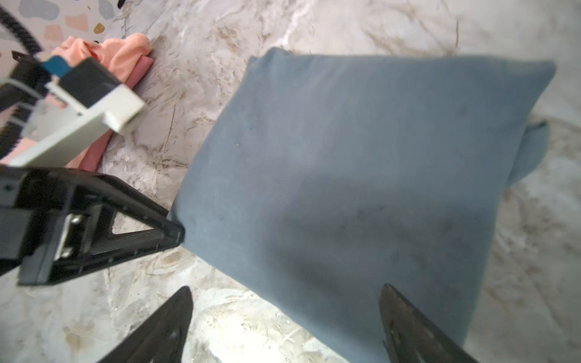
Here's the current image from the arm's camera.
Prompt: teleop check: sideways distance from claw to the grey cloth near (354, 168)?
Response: The horizontal offset in the image from the tool tip to the grey cloth near (354, 168) is 5.1 cm right.

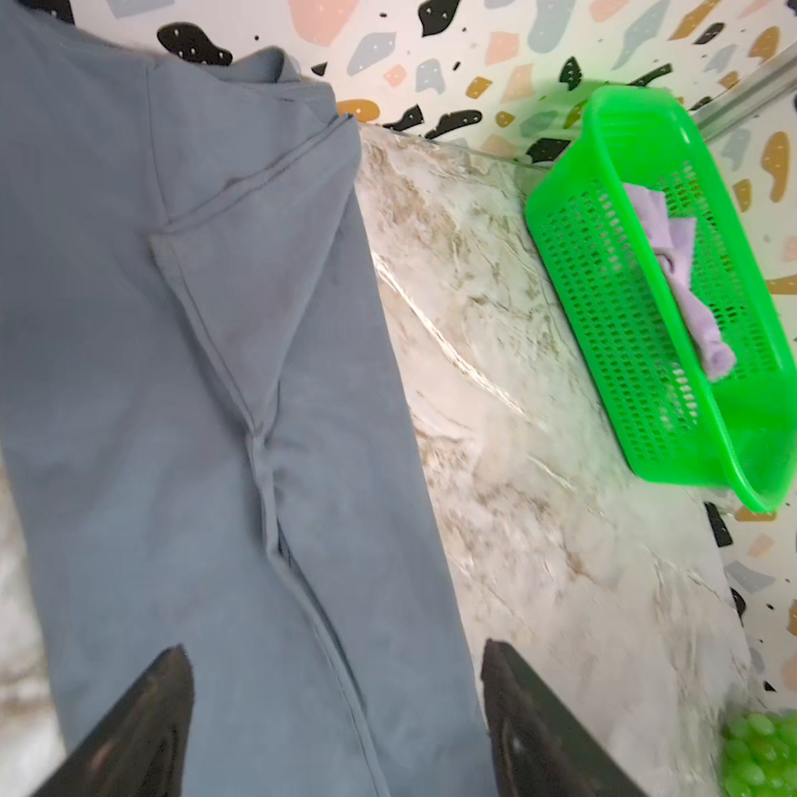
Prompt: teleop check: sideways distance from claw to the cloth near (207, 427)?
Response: The horizontal offset in the image from the tool tip to the cloth near (207, 427) is 6.9 cm left.

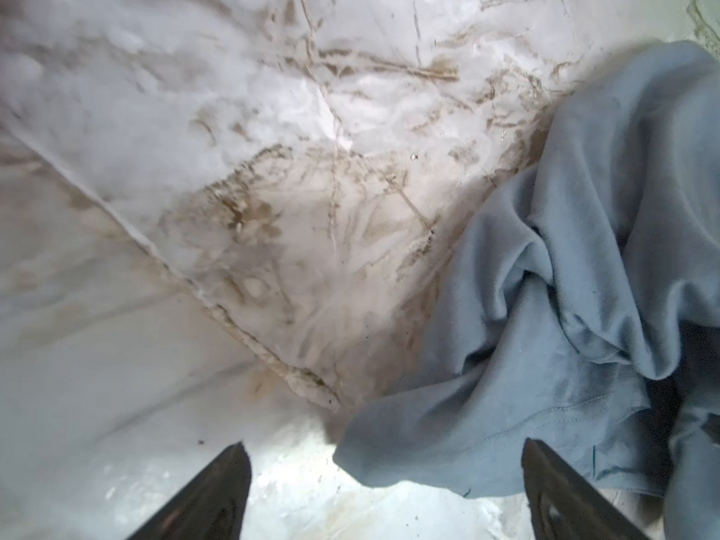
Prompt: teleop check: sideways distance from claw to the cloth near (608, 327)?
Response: The horizontal offset in the image from the tool tip to the cloth near (608, 327) is 11.0 cm right.

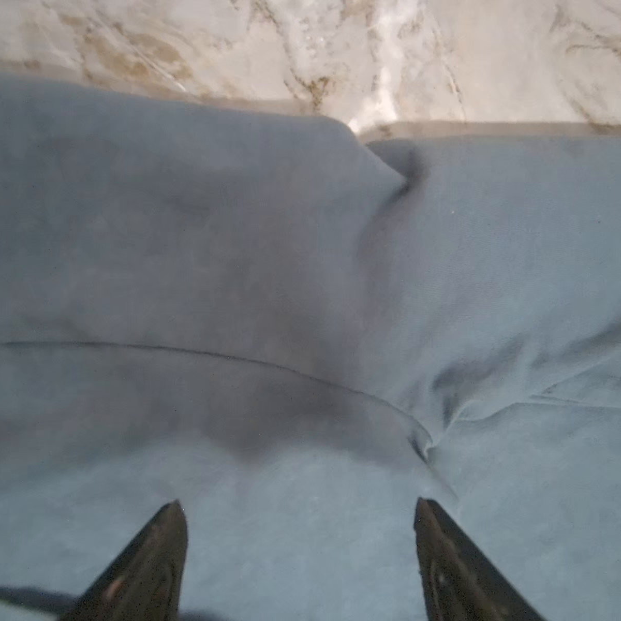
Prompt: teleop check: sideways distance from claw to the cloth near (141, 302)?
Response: The horizontal offset in the image from the tool tip to the cloth near (141, 302) is 6.0 cm left.

